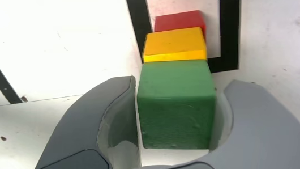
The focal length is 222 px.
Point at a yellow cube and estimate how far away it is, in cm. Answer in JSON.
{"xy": [175, 45], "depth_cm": 14.7}
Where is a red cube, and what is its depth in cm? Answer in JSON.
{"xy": [180, 21], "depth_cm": 18.5}
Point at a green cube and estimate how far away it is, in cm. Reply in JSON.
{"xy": [176, 104], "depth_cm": 10.8}
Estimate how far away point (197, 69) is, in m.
0.12
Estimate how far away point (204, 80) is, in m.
0.12
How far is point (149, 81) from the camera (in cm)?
12.2
